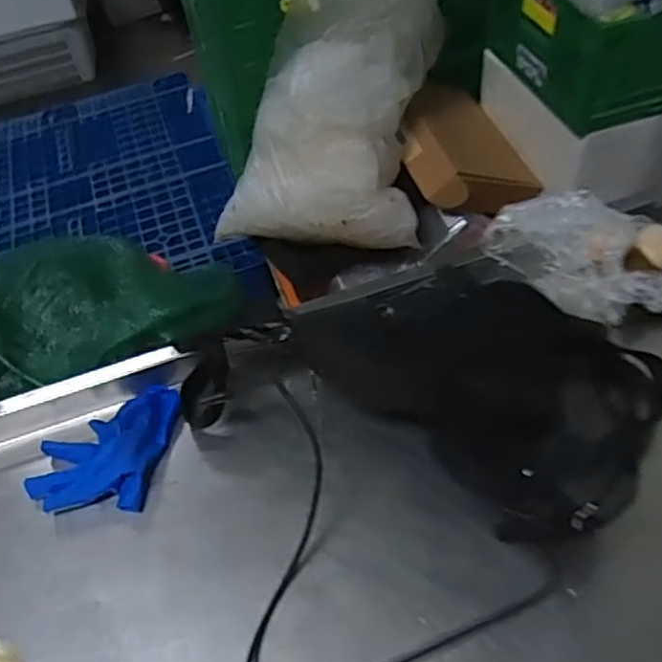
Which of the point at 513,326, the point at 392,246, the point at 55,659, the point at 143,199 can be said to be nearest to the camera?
the point at 55,659

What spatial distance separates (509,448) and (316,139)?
2.607ft

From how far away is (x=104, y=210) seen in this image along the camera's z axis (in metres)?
1.88

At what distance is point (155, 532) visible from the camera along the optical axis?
2.038 feet

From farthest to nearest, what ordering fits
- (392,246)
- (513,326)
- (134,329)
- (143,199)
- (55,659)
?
(143,199) → (392,246) → (134,329) → (513,326) → (55,659)

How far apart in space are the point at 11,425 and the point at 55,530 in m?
0.15

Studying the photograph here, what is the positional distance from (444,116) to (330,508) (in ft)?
3.50

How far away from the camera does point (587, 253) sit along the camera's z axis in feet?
2.50

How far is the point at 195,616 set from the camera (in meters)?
0.57

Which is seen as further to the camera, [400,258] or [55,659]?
[400,258]

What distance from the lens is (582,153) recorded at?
1222 millimetres

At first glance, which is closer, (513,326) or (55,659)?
(55,659)

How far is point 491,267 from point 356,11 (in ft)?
2.19

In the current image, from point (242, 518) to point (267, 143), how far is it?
2.800 ft

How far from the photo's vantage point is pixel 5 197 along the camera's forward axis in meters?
2.01

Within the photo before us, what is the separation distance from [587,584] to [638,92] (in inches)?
33.95

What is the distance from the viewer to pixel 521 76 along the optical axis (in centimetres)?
129.1

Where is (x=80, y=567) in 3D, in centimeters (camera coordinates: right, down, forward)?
(-22.3, 21.1, 60.0)

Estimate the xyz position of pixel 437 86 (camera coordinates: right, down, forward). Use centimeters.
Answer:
(21.9, -50.5, 145.4)

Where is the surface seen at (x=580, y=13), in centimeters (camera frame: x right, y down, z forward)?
(38.1, -48.6, 109.3)

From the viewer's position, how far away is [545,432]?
0.62 m

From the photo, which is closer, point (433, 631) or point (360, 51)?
point (433, 631)

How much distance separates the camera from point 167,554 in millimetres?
606
